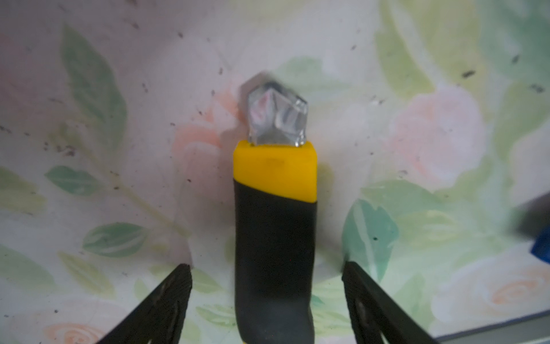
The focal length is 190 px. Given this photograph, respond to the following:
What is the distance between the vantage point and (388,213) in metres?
0.083

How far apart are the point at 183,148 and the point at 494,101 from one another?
109 millimetres

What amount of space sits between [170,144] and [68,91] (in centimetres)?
3.7

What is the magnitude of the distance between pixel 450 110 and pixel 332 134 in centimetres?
4.0

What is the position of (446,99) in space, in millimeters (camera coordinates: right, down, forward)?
(59, -21, 64)

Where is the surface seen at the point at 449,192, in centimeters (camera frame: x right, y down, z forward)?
(7.4, 1.0, 7.9)

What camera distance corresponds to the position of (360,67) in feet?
0.201

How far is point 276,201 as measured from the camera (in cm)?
6.6

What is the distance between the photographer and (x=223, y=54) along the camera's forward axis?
0.200ft

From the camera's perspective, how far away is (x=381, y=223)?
86 millimetres

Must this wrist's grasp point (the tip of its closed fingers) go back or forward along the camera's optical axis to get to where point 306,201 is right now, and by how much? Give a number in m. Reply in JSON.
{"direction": "back", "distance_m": 0.029}

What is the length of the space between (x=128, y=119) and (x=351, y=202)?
0.092 metres

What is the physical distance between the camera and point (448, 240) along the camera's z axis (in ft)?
0.292

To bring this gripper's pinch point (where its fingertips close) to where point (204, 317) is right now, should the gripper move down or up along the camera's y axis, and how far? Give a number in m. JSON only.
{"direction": "down", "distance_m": 0.038}

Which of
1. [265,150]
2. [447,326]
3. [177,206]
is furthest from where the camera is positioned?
[447,326]

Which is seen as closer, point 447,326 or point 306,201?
point 306,201

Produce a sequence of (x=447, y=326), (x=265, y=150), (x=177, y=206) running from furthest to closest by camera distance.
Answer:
(x=447, y=326)
(x=177, y=206)
(x=265, y=150)

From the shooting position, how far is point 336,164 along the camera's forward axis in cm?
7.4

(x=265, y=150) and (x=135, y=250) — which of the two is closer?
(x=265, y=150)

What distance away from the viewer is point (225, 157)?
0.075 m

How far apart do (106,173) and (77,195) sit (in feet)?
0.066

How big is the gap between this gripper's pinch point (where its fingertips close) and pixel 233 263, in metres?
0.020

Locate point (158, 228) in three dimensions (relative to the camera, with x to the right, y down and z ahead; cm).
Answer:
(-5.2, 2.7, 9.1)

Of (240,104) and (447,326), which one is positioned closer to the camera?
(240,104)

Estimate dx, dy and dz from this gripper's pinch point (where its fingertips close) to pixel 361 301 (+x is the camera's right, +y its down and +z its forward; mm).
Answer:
(38, 2, -15)

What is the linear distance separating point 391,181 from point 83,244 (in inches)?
5.79

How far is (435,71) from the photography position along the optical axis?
0.061 m
